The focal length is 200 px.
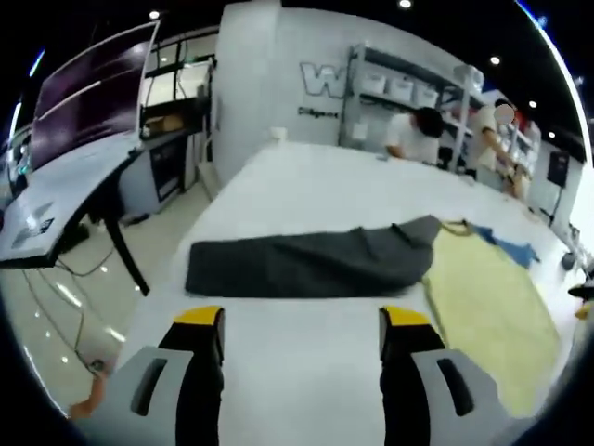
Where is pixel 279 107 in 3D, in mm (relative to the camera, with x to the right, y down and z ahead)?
(-274, -1493, 2226)

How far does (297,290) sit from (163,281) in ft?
0.52

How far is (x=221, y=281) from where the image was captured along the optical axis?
199 millimetres

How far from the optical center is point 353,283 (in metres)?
0.21

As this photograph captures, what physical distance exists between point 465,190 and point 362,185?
65.0cm

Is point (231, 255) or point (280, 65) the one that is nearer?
point (231, 255)

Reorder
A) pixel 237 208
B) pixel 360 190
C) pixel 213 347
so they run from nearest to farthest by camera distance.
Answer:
1. pixel 213 347
2. pixel 237 208
3. pixel 360 190

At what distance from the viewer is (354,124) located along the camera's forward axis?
5.971ft

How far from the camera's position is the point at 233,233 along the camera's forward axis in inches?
10.84

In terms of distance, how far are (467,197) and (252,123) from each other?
7.504 feet

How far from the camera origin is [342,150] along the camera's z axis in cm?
88.9

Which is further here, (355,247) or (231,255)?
(355,247)

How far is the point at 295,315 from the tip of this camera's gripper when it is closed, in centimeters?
6.4

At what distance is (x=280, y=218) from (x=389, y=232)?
0.596ft

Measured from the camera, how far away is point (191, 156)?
6.411 feet

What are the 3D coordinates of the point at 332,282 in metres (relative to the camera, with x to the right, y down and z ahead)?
(0.036, 0.066, 0.214)

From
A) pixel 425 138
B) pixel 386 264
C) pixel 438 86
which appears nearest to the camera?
pixel 386 264

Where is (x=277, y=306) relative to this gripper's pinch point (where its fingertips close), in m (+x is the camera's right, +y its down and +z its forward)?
(-0.021, 0.031, 0.059)

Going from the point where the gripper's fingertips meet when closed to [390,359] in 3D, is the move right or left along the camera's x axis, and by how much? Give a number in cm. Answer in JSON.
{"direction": "right", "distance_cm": 4.5}

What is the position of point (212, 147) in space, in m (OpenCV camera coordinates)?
(-1.152, -0.985, 2.242)

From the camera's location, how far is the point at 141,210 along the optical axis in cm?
154.6

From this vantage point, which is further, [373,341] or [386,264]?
[386,264]

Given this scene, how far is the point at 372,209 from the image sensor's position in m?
0.38

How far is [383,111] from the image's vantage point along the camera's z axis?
2203mm

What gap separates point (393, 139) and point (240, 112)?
5.844 ft

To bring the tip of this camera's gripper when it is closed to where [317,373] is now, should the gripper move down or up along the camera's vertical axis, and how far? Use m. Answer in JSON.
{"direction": "down", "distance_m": 0.071}

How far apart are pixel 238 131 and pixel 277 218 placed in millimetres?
2289
